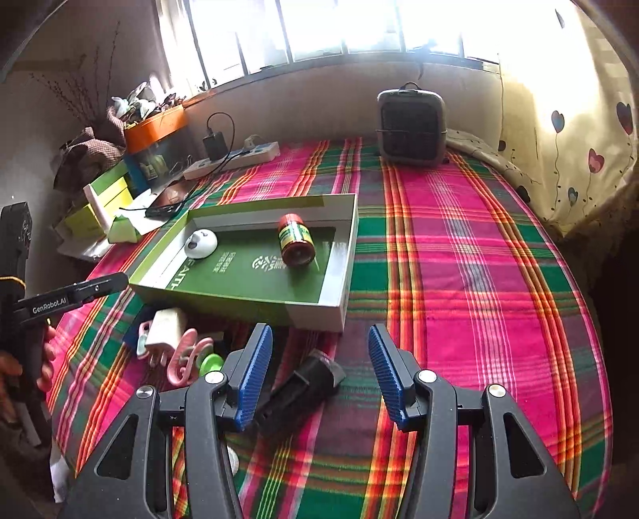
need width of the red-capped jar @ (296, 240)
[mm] 30 mm
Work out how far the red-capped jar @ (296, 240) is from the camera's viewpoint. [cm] Its depth is about 21.9 cm.
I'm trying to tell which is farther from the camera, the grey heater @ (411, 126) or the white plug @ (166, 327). the grey heater
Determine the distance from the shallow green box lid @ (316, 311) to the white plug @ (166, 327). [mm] I'd say 128 mm.
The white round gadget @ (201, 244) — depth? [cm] 27.4 cm.
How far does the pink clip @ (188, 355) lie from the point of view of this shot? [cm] Roughly 16.6 cm from the viewpoint.
